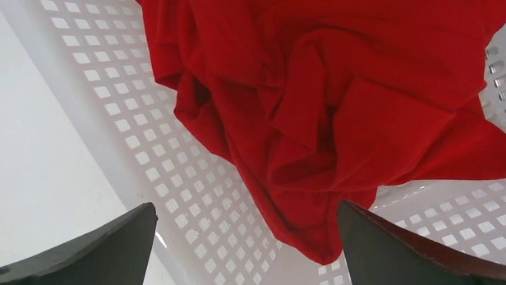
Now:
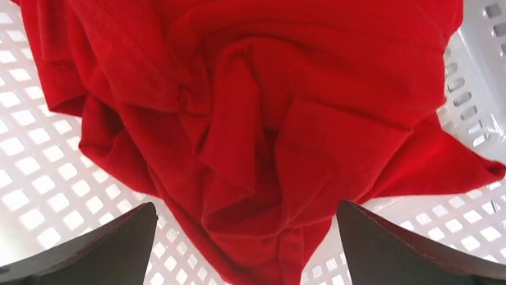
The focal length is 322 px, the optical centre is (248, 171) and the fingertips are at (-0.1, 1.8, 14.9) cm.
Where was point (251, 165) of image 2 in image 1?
[314, 130]
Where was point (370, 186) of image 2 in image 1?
[412, 162]
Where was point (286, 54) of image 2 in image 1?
[349, 43]
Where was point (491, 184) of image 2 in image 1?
out of view
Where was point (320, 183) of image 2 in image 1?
[370, 152]
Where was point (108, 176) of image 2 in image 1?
[193, 138]
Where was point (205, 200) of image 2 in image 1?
[270, 162]
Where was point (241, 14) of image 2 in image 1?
[314, 10]
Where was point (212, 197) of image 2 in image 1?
[278, 156]
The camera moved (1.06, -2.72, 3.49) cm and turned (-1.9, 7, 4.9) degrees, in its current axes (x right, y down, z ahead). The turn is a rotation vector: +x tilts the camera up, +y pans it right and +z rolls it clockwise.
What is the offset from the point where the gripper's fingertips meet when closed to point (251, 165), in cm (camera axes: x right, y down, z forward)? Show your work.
In image 1: (314, 130)
Lens distortion: small
With the camera's turn undone = (314, 130) rotated by (1.9, -7, -4.9) degrees = (270, 116)
Disparity in y = 116 - 165 = -49 px
Pixels from centre = 116 - 171 = -55 px
Depth = (focal length * move down - pixels from centre * move ahead) / disparity = (322 * (-2.72) - (-55) * 3.49) / (-49) = (-875.84 - (-191.95)) / (-49) = -683.89 / (-49) = 14.0 cm
Right of the camera = (x - centre x) * depth / focal length = (251 - 248) * 14.0 / 322 = 0.1 cm
Down from the camera = (y - centre y) * depth / focal length = (165 - 171) * 14.0 / 322 = -0.3 cm
From the fingertips = (right, down, depth) - fingertips = (0.1, -0.3, 14.0) - (-0.1, 1.8, 14.9) = (0.2, -2.1, -0.9) cm
Between the fingers? no
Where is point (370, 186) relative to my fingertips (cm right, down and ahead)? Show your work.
In image 1: (412, 162)
Lens distortion: small
With the camera's turn undone = (412, 162) rotated by (1.9, -7, -4.9) degrees = (364, 140)
Disparity in y = 140 - 186 = -46 px
Pixels from centre = 140 - 171 = -31 px
Depth = (focal length * move down - pixels from centre * move ahead) / disparity = (322 * (-2.72) - (-31) * 3.49) / (-46) = (-875.84 - (-108.19)) / (-46) = -767.65 / (-46) = 16.7 cm
Right of the camera = (x - centre x) * depth / focal length = (370 - 248) * 16.7 / 322 = 6.3 cm
Down from the camera = (y - centre y) * depth / focal length = (186 - 171) * 16.7 / 322 = 0.8 cm
From the fingertips = (right, down, depth) - fingertips = (6.3, 0.8, 16.7) - (-0.1, 1.8, 14.9) = (6.4, -1.0, 1.8) cm
Between the fingers? no
